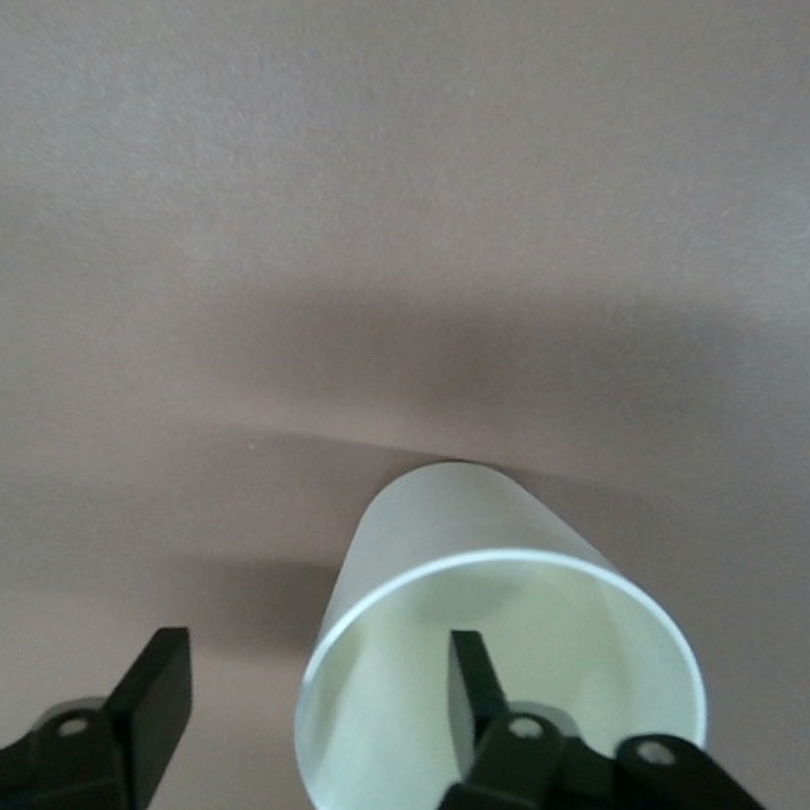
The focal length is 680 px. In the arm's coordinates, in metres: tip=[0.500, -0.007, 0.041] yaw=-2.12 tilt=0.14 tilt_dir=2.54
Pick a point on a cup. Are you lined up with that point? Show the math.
Cup: pixel (453, 547)
Where the gripper would land: (317, 685)
Error right in the image ≈ 0.028 m
Error up in the image ≈ 0.048 m
Image right, in the arm's axes = (cos(yaw), sin(yaw)) = (cos(-2.12), sin(-2.12)) = (-0.522, -0.853)
Image up, in the arm's axes = (-sin(yaw), cos(yaw)) = (0.853, -0.522)
Move = error right × image right + error up × image up = 0.028 × (-0.522, -0.853) + 0.048 × (0.853, -0.522) = (0.026, -0.049) m
Goal = tip + move = (0.500, -0.007) + (0.026, -0.049) = (0.526, -0.056) m
Length of the move = √(0.026² + (-0.049)²) = 0.055 m
Lined up (within 0.02 m)? 0.055 ≥ 0.02, so no
